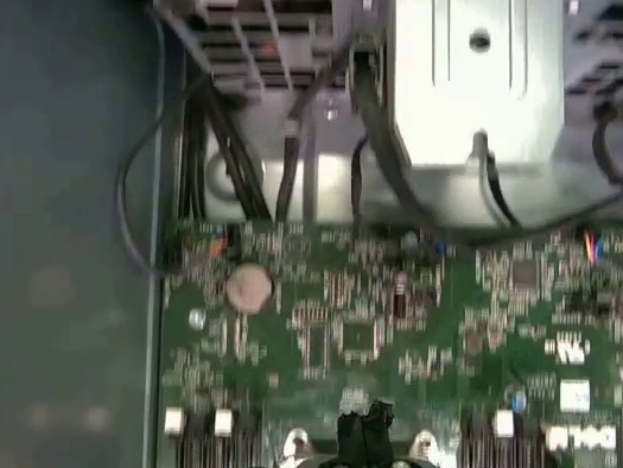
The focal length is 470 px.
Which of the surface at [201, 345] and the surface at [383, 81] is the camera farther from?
the surface at [201, 345]
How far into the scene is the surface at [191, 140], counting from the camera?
around 23.5 centimetres
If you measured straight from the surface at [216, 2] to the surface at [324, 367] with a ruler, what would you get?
around 14.9 centimetres
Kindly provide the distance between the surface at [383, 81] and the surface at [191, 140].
around 11.8 centimetres
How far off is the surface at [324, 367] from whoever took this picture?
around 20.9 centimetres
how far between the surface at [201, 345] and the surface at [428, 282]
around 10.6 centimetres
